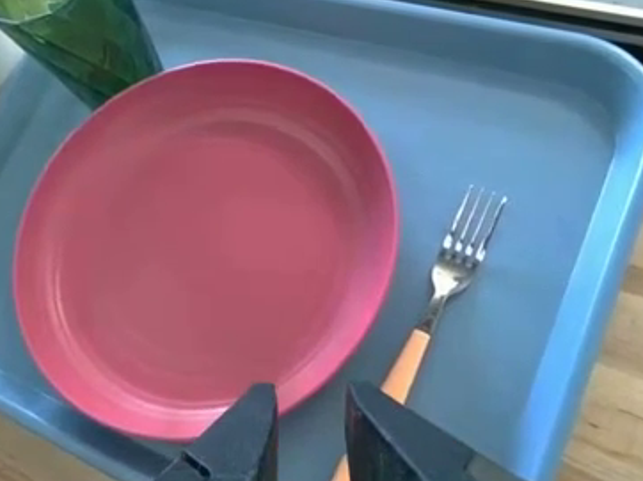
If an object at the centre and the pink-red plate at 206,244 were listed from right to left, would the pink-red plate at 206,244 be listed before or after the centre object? after
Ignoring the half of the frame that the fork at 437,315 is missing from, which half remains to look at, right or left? right
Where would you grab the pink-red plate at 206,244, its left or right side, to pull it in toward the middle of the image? right
